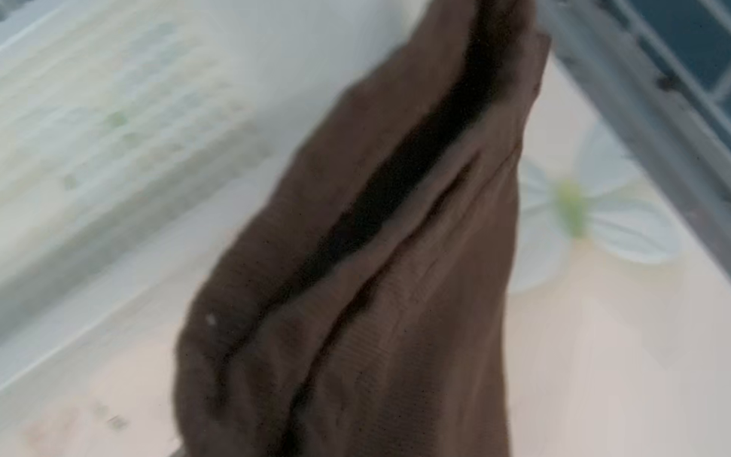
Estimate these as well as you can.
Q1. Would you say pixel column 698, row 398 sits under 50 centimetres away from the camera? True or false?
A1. True

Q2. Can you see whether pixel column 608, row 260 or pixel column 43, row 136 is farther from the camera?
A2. Pixel column 43, row 136

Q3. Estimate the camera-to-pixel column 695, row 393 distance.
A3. 22.3 centimetres

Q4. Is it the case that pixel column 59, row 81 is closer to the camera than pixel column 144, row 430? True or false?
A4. False

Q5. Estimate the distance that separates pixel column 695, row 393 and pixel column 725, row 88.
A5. 16.6 centimetres

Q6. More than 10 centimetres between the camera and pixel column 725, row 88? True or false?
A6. True

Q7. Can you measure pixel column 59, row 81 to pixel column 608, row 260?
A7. 31.1 centimetres

